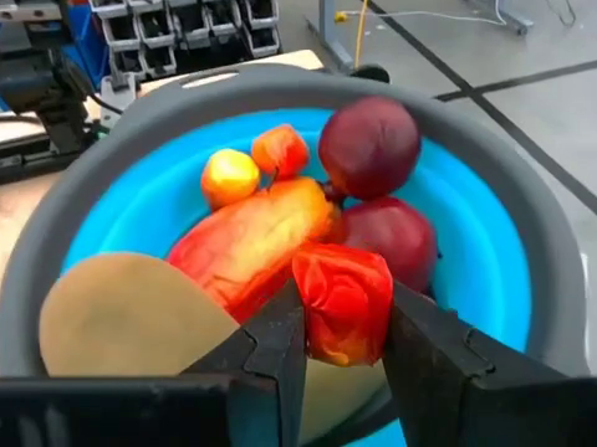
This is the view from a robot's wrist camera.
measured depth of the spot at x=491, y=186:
16.6cm
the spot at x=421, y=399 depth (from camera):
7.4cm
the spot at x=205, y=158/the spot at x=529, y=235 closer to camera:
the spot at x=529, y=235
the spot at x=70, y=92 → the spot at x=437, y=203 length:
46.0cm
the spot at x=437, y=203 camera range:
18.6cm
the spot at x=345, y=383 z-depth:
14.8cm
